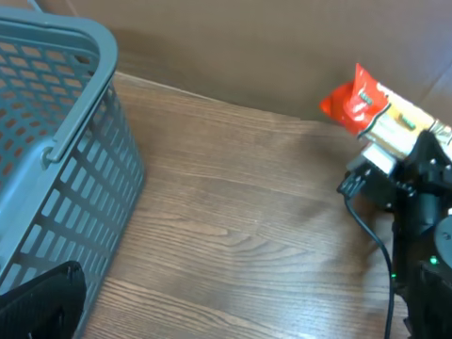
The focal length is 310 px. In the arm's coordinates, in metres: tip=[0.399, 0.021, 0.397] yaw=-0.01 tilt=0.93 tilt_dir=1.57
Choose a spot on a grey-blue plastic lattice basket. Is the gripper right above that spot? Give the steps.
Grey-blue plastic lattice basket: at (48, 188)
Spot straight below the gripper: (241, 317)
Gap right in the image ≈ -0.171 m
Gap up in the image ≈ 0.094 m
Image right, in the arm's axes = (cos(yaw), sin(yaw)) = (cos(-0.01), sin(-0.01)) = (1.000, -0.010)
Image up, in the arm's axes = (-sin(yaw), cos(yaw)) = (0.010, 1.000)
Move = gap right × image right + gap up × image up = -0.171 × (1.000, -0.010) + 0.094 × (0.010, 1.000) = (-0.170, 0.096) m
Goal = tip + move = (0.399, 0.021) + (-0.170, 0.096) = (0.229, 0.117) m
Distance to move = √((-0.170)² + 0.096²) = 0.195 m
Lined up (within 0.02 m)? 0.195 ≥ 0.02, so no
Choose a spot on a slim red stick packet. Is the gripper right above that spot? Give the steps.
Slim red stick packet: at (375, 113)
Spot straight below the gripper: (241, 317)
Gap right in the image ≈ 0.163 m
Gap up in the image ≈ 0.222 m
Image right, in the arm's axes = (cos(yaw), sin(yaw)) = (cos(-0.01), sin(-0.01)) = (1.000, -0.010)
Image up, in the arm's axes = (-sin(yaw), cos(yaw)) = (0.010, 1.000)
Move = gap right × image right + gap up × image up = 0.163 × (1.000, -0.010) + 0.222 × (0.010, 1.000) = (0.165, 0.220) m
Goal = tip + move = (0.399, 0.021) + (0.165, 0.220) = (0.564, 0.241) m
Distance to move = √(0.165² + 0.220²) = 0.275 m
Lined up (within 0.02 m)? 0.275 ≥ 0.02, so no
